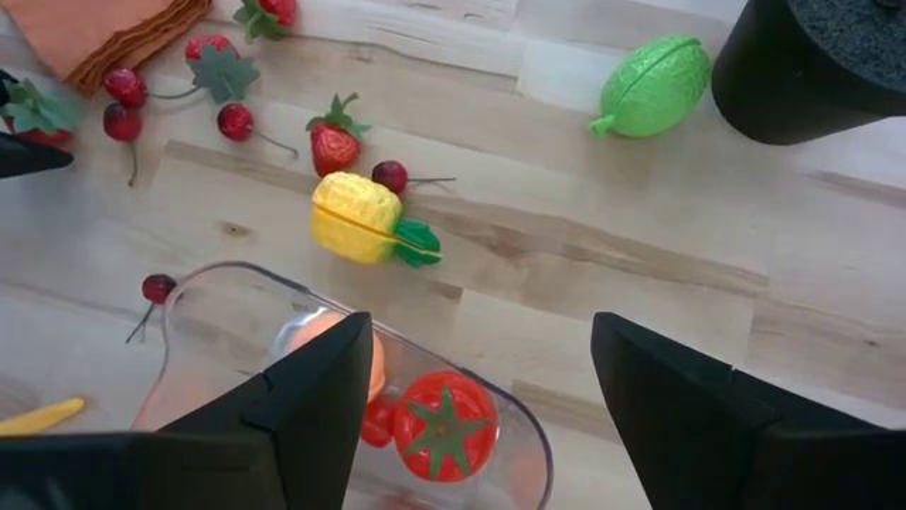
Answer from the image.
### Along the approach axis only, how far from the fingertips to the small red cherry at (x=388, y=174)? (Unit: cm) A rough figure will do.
Roughly 19 cm

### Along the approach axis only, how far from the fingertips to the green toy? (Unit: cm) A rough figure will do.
Roughly 17 cm

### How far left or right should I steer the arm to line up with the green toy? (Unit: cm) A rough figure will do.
10 cm to the right

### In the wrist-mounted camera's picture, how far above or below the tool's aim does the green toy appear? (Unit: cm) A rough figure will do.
5 cm up

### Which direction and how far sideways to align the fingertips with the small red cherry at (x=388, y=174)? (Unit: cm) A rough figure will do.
5 cm to the left

